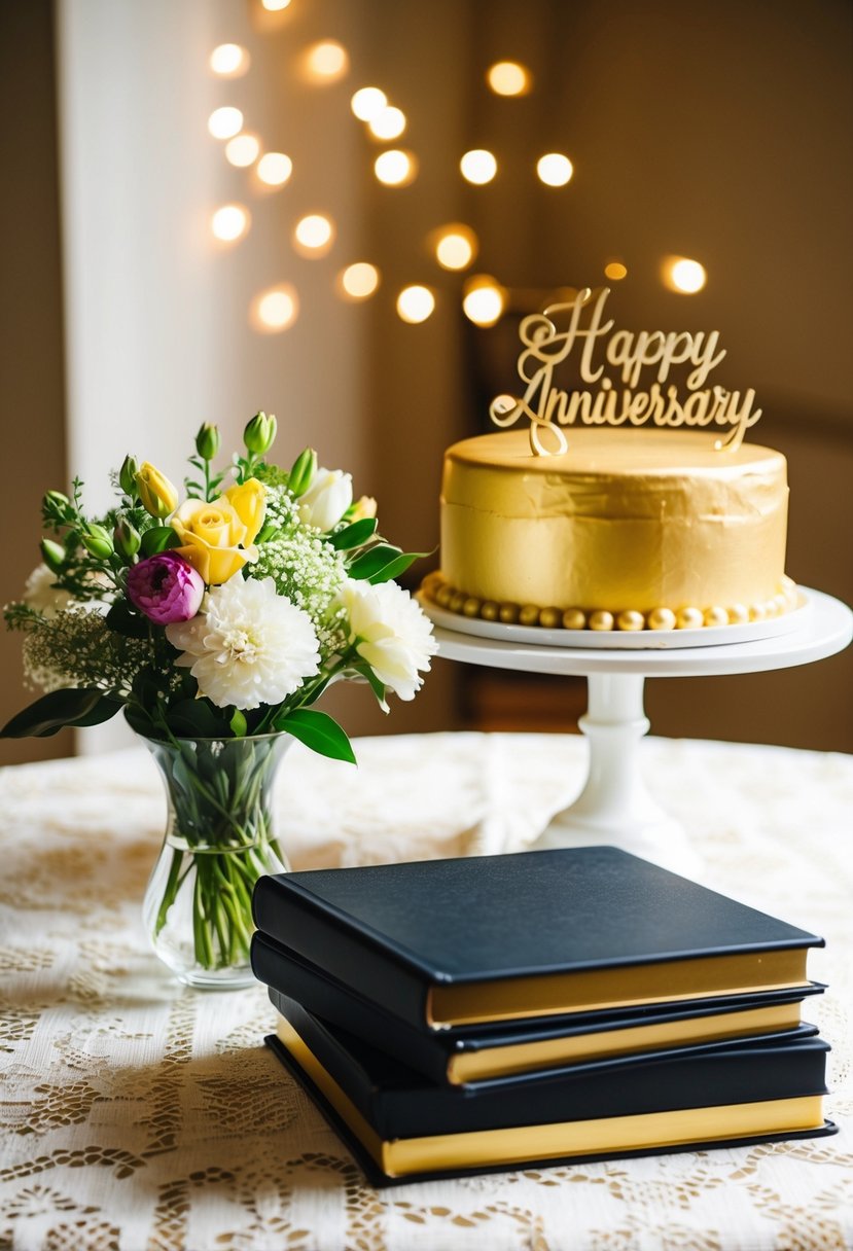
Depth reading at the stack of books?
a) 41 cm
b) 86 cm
b)
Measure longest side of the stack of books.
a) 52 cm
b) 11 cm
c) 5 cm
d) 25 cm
d)
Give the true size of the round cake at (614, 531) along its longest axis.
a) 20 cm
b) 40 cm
a)
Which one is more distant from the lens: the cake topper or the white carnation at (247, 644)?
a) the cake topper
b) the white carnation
a)
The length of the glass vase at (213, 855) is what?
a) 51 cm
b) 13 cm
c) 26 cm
b)
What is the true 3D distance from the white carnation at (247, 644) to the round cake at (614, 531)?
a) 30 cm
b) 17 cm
a)
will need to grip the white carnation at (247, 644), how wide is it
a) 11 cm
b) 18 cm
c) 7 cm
c)
